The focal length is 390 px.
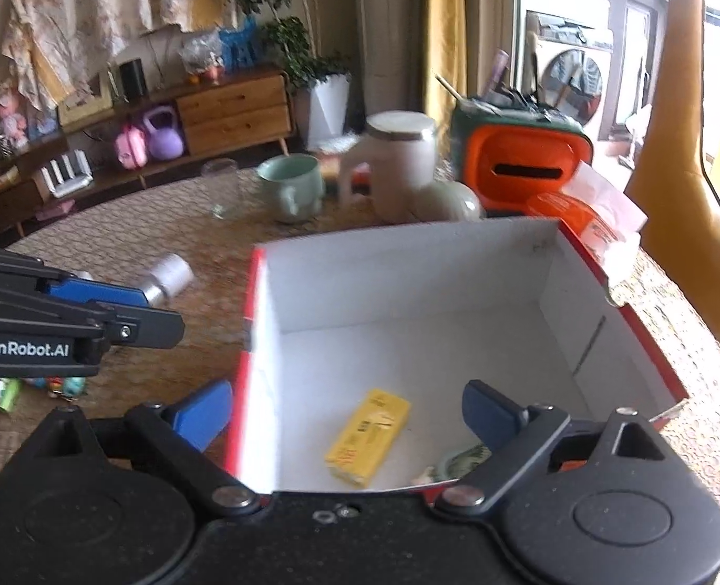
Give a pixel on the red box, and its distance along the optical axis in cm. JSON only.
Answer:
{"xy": [514, 270], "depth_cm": 35.4}

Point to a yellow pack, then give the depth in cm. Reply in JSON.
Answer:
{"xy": [369, 436], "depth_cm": 25.9}

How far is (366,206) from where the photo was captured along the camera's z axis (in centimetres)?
55.2

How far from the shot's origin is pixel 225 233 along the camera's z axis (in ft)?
1.728

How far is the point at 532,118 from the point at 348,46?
5.335 feet

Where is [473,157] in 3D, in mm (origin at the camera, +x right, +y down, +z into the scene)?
(142, -168, 454)

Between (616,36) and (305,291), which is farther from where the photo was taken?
(616,36)

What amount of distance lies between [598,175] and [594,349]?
0.746 feet

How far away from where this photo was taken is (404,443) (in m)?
0.286

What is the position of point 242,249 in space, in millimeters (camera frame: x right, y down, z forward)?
(-154, -57, 495)

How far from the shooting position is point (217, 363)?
0.355 meters

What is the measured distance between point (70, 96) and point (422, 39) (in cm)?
177.5

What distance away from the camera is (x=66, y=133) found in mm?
1410

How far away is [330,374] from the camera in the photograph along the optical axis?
34.0 cm

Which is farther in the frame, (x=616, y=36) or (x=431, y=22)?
(x=616, y=36)

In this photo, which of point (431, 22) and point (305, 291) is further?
point (431, 22)

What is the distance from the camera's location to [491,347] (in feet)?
1.147

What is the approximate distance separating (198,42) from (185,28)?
4.43 inches

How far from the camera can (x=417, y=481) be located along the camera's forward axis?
256 millimetres
